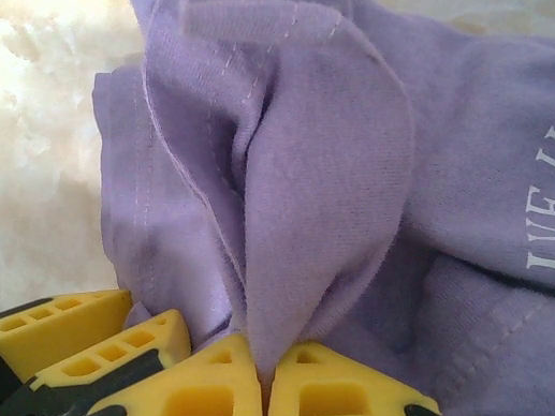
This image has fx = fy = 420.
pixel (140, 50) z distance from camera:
19 cm.
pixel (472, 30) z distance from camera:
15 cm.
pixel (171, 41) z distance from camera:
8 cm.
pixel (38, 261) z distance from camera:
23 cm.
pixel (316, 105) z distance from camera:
8 cm.
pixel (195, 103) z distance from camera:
9 cm.
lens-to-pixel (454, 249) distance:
13 cm.
